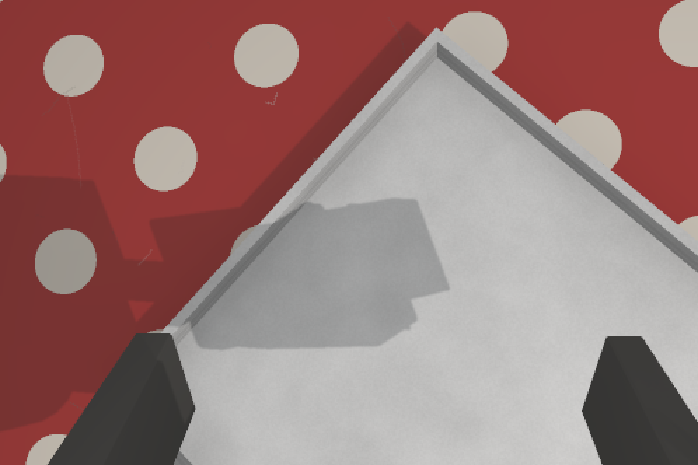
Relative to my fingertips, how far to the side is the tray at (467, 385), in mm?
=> I'd say 26 millimeters to the right.
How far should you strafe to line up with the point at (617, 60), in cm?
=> Around 7.9 centimeters to the right.
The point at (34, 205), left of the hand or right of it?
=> From what I can see, left.
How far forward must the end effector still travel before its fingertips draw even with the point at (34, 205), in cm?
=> The point at (34, 205): 9.7 centimeters.
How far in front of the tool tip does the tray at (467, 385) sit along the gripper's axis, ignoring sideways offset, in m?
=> Roughly 0.040 meters ahead of the tips.
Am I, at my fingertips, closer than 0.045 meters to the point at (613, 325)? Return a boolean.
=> False
